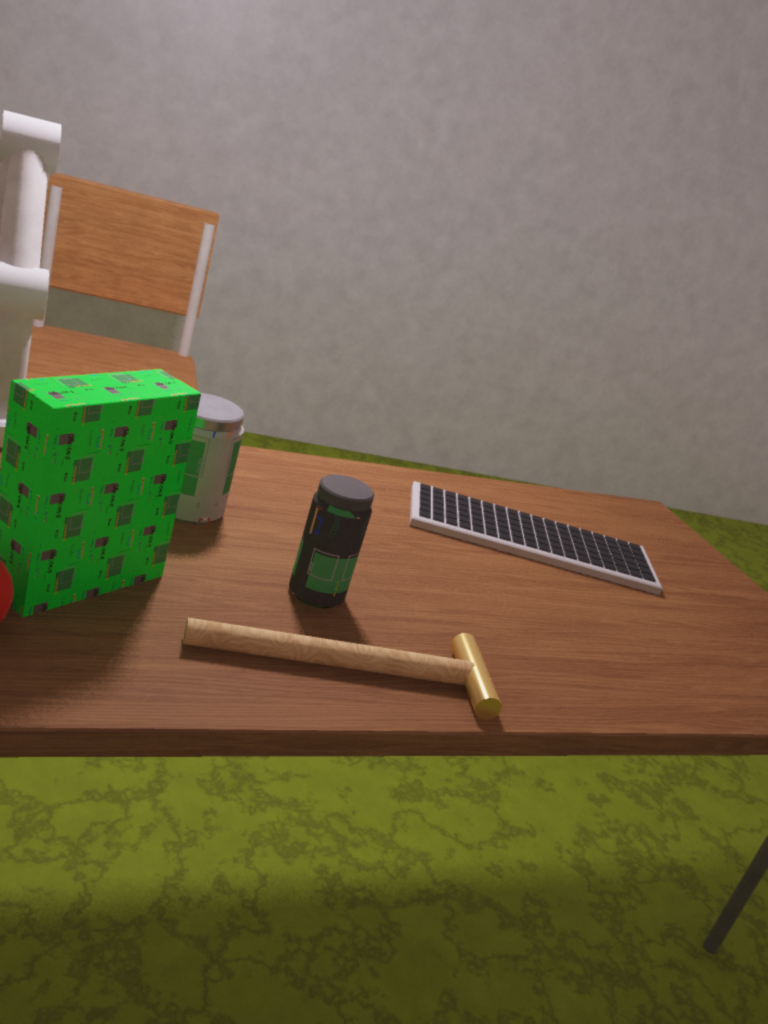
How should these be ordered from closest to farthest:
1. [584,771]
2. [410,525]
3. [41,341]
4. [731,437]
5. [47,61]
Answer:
[410,525], [584,771], [41,341], [47,61], [731,437]

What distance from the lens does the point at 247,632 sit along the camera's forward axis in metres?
0.891

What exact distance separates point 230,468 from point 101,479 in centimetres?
25.7

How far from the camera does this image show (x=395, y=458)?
3.655 metres

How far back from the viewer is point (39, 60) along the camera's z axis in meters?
2.781

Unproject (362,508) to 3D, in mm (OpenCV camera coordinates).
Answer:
(-22, -4, 970)

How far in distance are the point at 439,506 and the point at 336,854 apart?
787 millimetres

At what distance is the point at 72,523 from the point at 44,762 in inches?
41.73

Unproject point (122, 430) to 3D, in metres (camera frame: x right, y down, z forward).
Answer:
(-0.234, -0.073, 0.843)

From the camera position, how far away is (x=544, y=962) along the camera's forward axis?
65.11 inches

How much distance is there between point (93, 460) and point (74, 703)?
211mm

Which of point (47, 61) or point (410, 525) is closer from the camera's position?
point (410, 525)

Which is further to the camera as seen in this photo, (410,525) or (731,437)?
(731,437)

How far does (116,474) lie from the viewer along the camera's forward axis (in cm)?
86.3

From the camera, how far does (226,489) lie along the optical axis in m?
1.109

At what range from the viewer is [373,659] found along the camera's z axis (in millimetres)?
920

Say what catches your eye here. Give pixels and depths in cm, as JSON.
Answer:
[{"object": "box", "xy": [91, 482], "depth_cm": 84.3}, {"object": "keyboard", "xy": [532, 537], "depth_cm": 131.0}]

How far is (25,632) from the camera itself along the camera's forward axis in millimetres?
838
